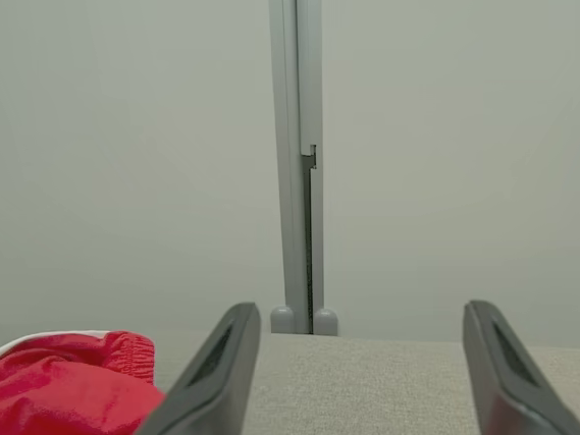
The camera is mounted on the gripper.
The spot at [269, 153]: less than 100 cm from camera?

Yes.

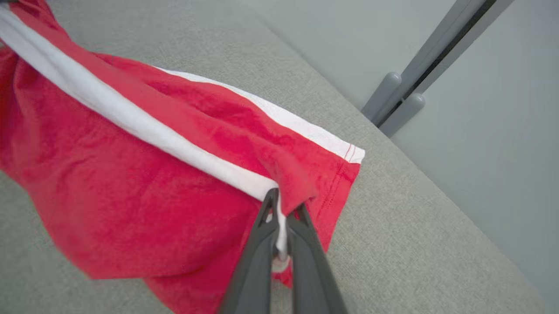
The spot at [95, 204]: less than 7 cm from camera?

No.

